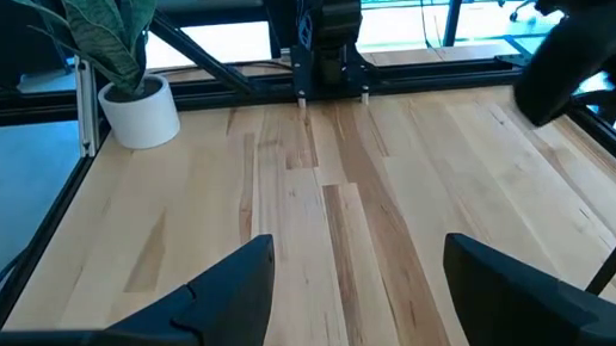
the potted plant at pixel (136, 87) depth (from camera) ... 546 millimetres
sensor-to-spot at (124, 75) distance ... 524 millimetres
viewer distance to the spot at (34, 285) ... 393 millimetres
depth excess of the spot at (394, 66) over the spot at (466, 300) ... 619 millimetres
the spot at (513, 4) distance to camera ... 3322 millimetres
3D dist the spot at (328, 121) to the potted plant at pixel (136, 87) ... 277 millimetres
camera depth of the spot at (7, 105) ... 650 millimetres
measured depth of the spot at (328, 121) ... 604 millimetres
